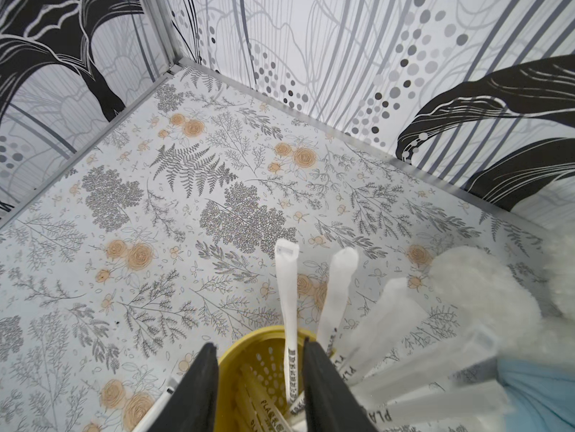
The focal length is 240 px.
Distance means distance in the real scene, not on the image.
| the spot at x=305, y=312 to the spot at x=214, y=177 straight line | 24 centimetres |
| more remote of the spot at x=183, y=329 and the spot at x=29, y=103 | The spot at x=29, y=103 |
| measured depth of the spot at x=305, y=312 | 33 centimetres |
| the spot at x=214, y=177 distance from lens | 40 centimetres |
